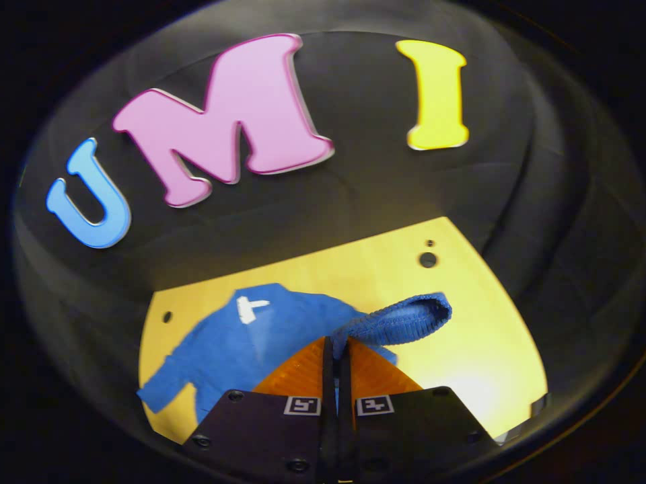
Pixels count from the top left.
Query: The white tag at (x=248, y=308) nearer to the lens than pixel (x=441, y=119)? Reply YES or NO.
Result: NO
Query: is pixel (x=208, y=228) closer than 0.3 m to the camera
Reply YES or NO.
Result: NO
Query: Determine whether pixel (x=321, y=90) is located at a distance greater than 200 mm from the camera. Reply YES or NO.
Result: YES
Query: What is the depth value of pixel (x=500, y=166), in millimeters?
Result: 432 mm, roughly.
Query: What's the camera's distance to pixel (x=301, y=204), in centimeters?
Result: About 46.6 cm from the camera.
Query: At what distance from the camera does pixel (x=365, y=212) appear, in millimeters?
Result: Pixel (x=365, y=212) sits about 525 mm away.
